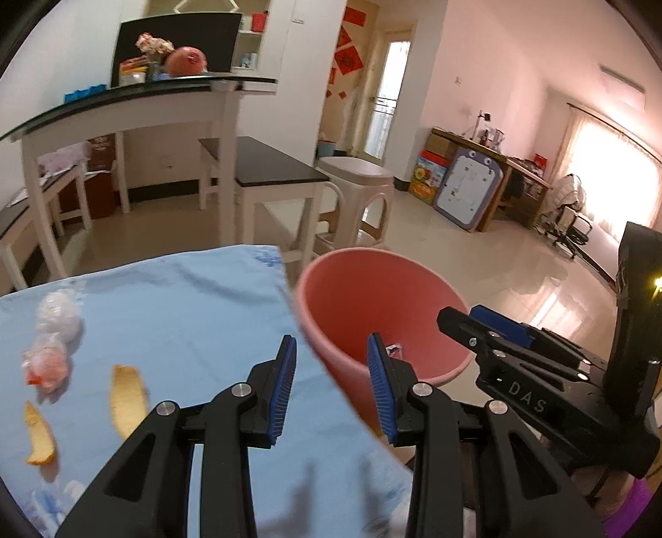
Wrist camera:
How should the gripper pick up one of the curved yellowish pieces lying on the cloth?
Close the jaws gently across its narrow width, since it looks thin and may be soft.

Depth estimate for the surface at (479,213), please. Answer in centimeters. No need to be exact. Leave out the unit.
194

90 centimetres — is the pink bin near (375,299) closer than that to the camera?
yes

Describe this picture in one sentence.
A gripper with two black, blue-tipped jaws reaches over a table with a light blue cloth, holding yellowish peel-like pieces and crumpled plastic, with a pink bin beside it and a bright, tiled room behind.

distance from camera to the surface at (517,246), in centimeters? No need to be exact. Leave out the unit.
219

Give the depth of the blue-clothed table near (183,308) relative to the camera. Answer in centimeters. No need to be exact. Leave out the unit.
26

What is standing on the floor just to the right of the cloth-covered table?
A pink plastic bin

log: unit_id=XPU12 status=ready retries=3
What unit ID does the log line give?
XPU12

